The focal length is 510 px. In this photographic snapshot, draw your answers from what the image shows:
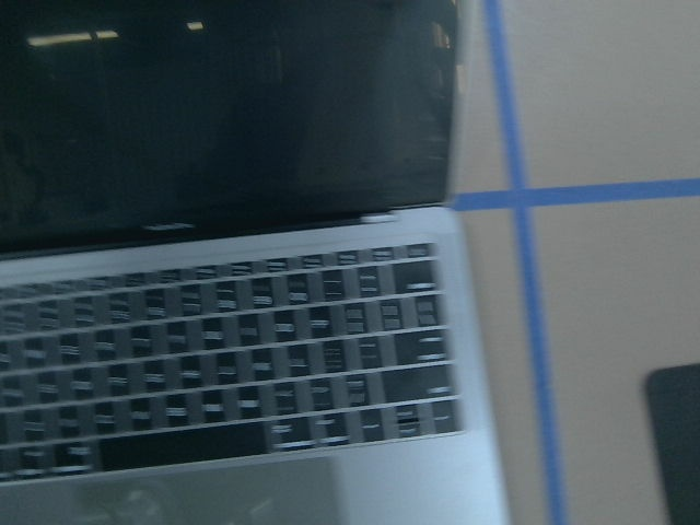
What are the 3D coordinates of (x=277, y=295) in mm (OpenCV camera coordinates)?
(-39, 17, 271)

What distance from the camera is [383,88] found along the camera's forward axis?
28.4cm

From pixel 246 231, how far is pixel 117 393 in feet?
0.35

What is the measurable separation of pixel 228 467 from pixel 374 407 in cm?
8.2

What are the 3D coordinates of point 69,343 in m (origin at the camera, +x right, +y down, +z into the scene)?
(-0.147, 0.042, 0.265)

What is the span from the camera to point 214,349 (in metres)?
0.27

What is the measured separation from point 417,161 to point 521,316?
0.338ft

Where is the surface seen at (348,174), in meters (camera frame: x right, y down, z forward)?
(-0.001, -0.050, 0.281)

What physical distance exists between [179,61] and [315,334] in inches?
6.66

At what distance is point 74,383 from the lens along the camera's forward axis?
0.864 ft

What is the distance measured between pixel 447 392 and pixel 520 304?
0.06m

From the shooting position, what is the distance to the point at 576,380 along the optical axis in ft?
0.91

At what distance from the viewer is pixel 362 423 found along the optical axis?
0.873ft

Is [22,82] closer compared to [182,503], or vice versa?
[182,503]

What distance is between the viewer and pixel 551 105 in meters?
0.29

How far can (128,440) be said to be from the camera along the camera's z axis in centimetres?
26.2

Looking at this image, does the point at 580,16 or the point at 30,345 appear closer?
the point at 30,345

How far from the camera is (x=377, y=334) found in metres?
0.27

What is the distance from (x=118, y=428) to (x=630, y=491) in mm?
274

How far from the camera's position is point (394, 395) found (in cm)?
26.8
